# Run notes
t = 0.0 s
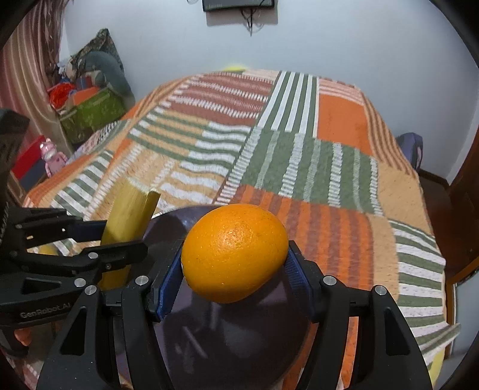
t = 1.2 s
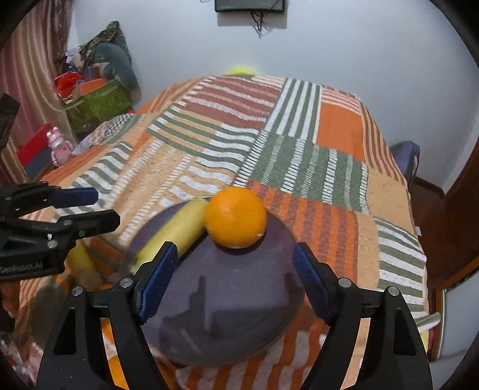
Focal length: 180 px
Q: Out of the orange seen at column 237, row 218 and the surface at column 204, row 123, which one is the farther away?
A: surface at column 204, row 123
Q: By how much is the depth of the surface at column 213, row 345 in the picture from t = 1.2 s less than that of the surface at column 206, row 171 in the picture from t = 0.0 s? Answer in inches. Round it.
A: 5
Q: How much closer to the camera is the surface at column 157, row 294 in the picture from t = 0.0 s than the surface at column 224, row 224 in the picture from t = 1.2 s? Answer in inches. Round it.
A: 4
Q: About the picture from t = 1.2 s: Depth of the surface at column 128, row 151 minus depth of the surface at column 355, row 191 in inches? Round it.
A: 2
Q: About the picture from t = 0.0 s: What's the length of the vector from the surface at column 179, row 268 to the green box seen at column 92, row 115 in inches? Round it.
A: 57
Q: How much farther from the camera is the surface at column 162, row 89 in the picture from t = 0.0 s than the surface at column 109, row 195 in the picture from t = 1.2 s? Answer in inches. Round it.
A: 5
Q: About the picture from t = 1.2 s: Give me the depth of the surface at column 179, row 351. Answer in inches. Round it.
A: 4
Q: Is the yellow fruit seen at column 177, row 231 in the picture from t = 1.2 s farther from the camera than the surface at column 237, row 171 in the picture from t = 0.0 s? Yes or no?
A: no
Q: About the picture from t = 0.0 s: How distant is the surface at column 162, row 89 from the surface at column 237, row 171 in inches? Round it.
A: 12
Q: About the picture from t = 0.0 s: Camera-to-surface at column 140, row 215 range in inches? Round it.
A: 5
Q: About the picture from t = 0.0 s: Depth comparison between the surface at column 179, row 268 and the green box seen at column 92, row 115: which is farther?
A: green box seen at column 92, row 115
